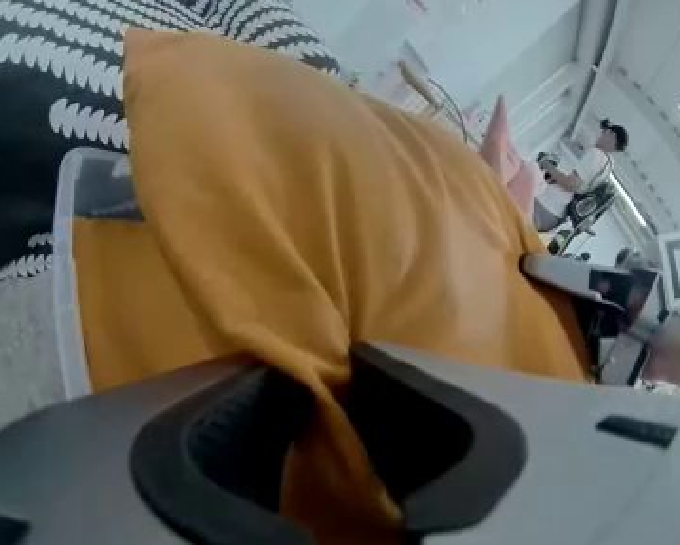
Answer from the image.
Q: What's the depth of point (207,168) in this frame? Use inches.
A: Maybe 3.7 inches.
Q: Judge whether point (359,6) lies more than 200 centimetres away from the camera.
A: No.
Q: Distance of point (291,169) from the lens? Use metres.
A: Point (291,169) sits about 0.109 metres away.
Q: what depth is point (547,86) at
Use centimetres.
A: 261.9 centimetres from the camera.
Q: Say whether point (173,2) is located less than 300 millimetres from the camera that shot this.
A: No.
